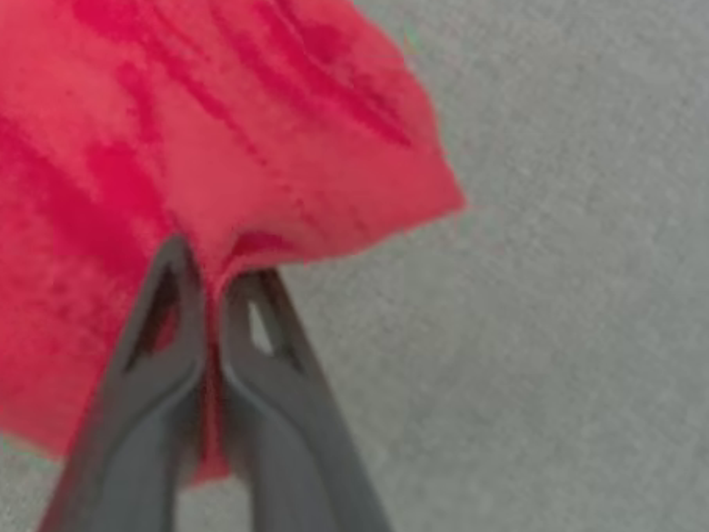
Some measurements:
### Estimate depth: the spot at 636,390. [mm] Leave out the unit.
269

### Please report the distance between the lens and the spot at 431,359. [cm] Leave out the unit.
24.0

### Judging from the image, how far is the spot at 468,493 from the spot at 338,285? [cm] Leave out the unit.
7.6

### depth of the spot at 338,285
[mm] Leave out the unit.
228

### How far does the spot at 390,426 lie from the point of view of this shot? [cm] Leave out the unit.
23.6

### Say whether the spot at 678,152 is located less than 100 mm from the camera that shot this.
no

